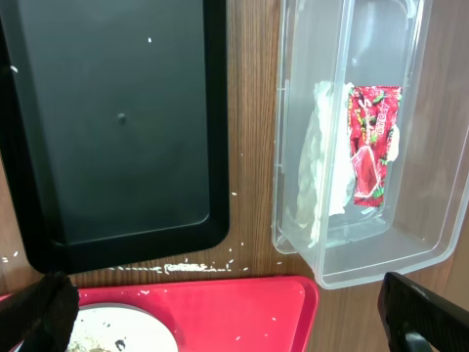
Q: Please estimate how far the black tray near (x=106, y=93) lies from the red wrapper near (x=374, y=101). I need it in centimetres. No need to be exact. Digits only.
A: 27
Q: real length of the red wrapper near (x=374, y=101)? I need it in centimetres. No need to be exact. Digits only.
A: 13
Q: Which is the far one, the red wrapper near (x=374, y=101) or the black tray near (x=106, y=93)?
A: red wrapper
